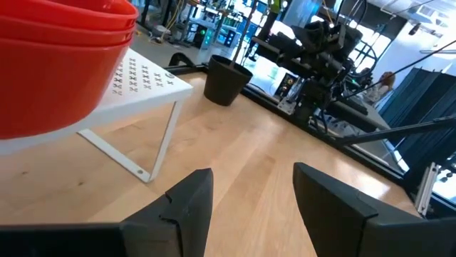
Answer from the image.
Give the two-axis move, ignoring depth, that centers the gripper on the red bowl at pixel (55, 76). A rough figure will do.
8 cm left, 4 cm up
